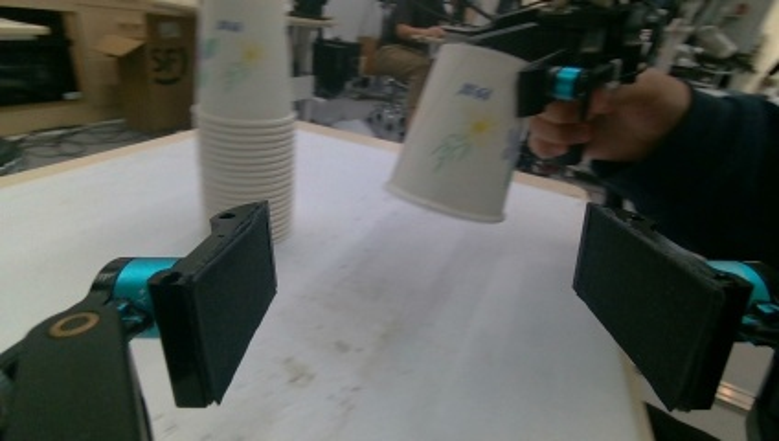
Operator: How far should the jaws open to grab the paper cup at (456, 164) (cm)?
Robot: 5.5
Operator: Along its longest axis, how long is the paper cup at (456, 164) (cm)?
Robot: 8.2
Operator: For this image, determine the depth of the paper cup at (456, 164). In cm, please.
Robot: 20.4
